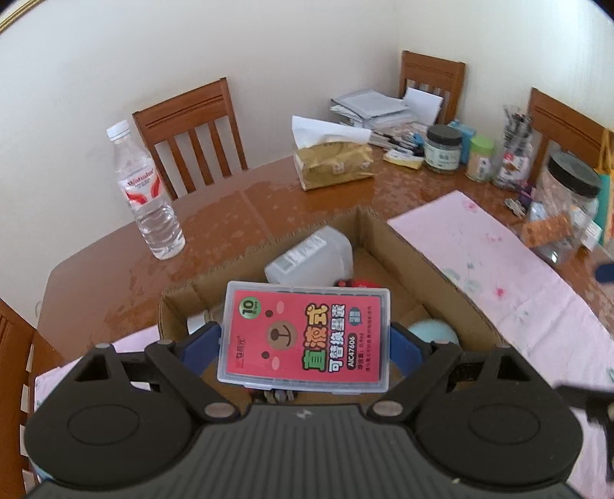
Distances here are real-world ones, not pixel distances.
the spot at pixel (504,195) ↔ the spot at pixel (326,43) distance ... 1.074m
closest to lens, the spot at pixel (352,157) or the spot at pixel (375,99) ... the spot at pixel (352,157)
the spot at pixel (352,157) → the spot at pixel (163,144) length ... 0.841m
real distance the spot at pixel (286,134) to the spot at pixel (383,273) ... 1.095m
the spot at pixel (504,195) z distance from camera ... 0.419m
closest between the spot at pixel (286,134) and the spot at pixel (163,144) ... the spot at pixel (163,144)
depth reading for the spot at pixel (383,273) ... 0.324m
